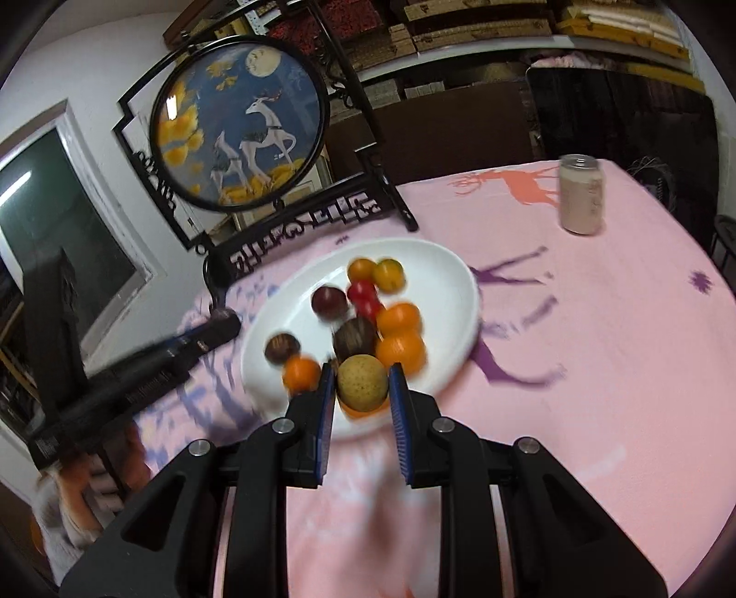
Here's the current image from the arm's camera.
**Question:** Point to a drink can, then give the depth in m. Return JSON.
**Answer:** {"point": [580, 200], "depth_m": 0.241}

